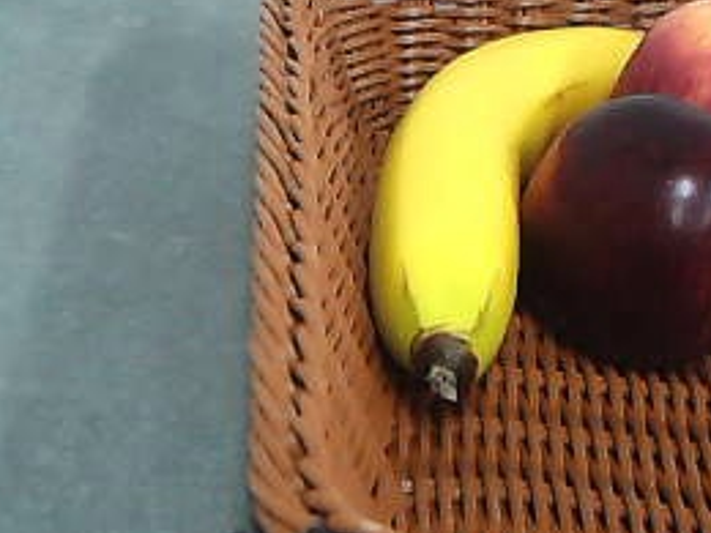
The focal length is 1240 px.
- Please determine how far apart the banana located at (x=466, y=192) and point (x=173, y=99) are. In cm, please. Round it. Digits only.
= 18
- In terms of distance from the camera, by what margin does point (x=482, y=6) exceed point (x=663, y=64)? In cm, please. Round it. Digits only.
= 8
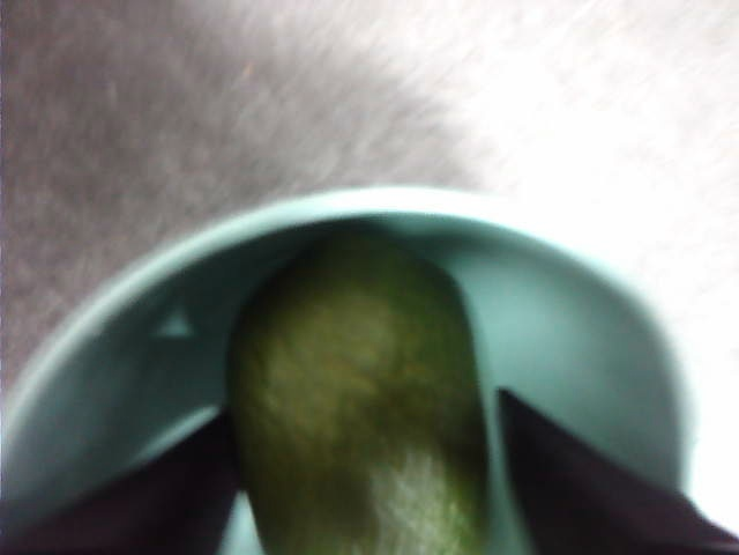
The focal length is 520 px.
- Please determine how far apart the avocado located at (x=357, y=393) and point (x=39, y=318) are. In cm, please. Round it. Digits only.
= 8
